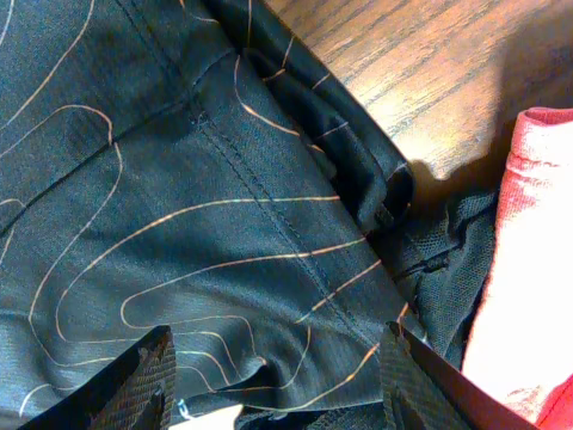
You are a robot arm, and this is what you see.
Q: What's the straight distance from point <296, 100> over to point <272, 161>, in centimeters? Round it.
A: 2 cm.
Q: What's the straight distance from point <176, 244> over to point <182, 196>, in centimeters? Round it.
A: 2 cm.
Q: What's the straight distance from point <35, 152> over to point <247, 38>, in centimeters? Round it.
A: 8 cm.
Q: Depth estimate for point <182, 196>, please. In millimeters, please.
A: 128 mm.
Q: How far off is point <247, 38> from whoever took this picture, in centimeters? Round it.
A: 11 cm.
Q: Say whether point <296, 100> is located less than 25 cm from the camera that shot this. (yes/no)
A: Yes.
